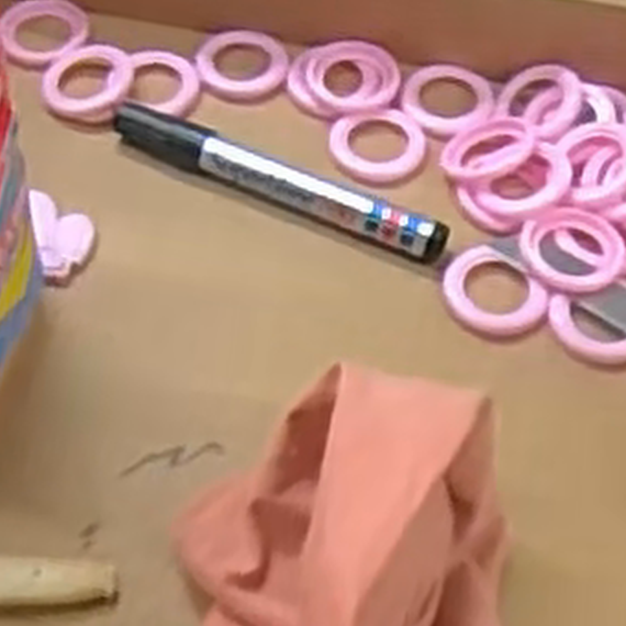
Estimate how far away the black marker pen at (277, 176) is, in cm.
53.4
